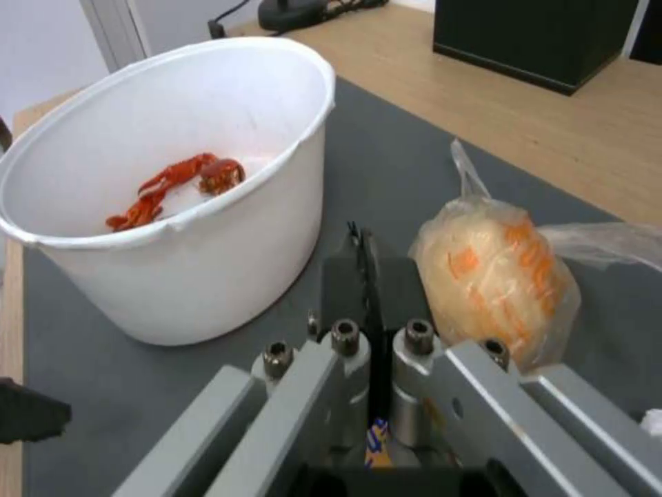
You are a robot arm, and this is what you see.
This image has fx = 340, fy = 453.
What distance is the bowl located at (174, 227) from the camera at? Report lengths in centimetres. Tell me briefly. Somewhere near 16.2 cm.
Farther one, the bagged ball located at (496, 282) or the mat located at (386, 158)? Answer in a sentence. The mat is deeper.
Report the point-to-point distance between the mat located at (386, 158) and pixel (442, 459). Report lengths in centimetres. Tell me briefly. Just about 28.3 cm.
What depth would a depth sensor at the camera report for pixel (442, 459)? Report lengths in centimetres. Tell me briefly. Looks like 8.9 cm.
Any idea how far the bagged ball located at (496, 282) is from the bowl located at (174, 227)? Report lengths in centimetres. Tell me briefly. Close to 16.7 cm.
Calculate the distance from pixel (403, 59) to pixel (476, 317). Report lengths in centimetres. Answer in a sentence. I get 40.7 cm.
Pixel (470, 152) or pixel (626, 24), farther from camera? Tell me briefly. Pixel (626, 24).
